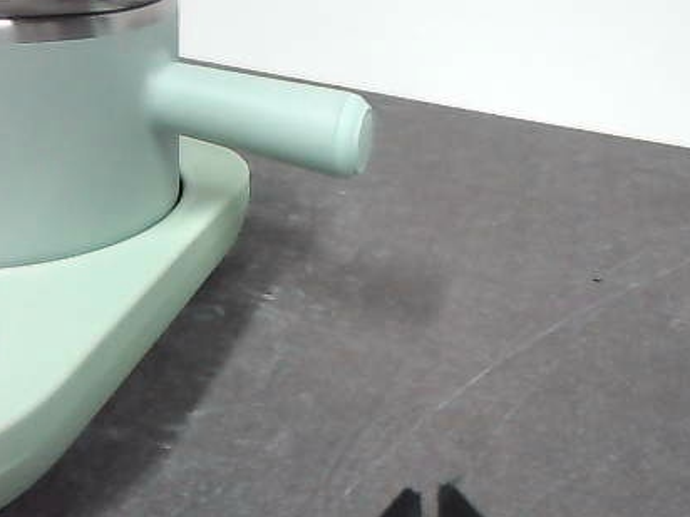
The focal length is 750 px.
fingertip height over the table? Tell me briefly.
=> The drop is 118mm.
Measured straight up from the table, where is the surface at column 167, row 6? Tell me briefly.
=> Its height is 140mm.
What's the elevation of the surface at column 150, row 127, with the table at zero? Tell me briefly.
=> It's 100mm up.
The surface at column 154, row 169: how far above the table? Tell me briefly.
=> Its height is 81mm.
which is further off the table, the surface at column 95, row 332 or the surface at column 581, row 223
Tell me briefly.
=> It's the surface at column 95, row 332.
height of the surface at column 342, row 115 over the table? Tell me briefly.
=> It's 119mm up.
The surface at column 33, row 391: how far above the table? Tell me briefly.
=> Its height is 56mm.
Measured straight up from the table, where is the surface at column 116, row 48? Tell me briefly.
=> It's 131mm up.
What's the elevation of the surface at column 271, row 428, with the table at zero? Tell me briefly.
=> Its height is 0mm.
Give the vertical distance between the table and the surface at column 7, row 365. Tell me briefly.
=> It's 56mm up.
